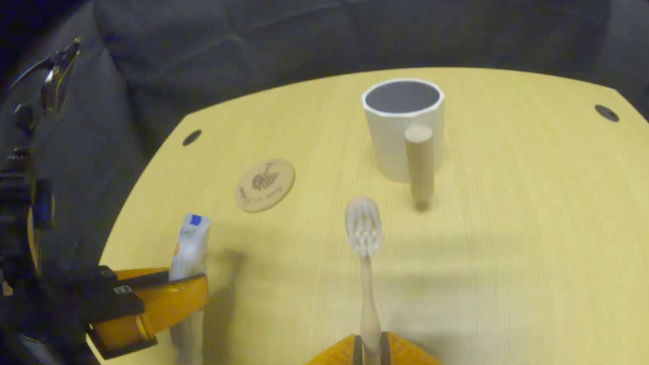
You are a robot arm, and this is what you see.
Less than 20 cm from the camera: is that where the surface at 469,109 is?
No.
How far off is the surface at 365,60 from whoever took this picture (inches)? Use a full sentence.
Seen from the camera, the surface at 365,60 lies at a depth of 23.4 in.
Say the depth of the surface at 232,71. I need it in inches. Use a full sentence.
Relative to the camera, the surface at 232,71 sits at a depth of 27.0 in.
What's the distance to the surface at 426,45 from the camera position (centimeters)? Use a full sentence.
The surface at 426,45 lies at roughly 51.0 cm from the camera.
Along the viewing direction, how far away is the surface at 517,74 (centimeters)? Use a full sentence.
The distance from the camera to the surface at 517,74 is 39.7 cm.
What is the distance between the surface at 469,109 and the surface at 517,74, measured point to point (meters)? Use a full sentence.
In the real scene, the surface at 469,109 and the surface at 517,74 are separated by 0.224 m, point to point.
